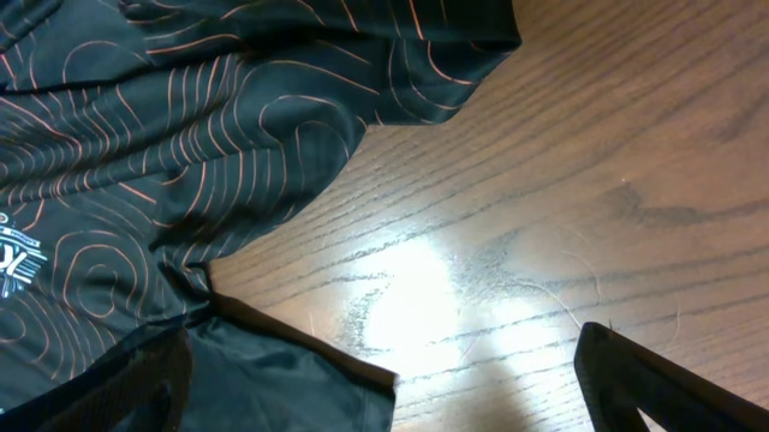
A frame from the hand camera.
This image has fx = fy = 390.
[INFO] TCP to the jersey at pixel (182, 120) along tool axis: 14 cm.
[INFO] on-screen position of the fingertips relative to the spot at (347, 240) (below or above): Below.
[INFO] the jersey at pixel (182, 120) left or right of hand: Left.
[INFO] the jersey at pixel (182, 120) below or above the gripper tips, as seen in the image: Above.
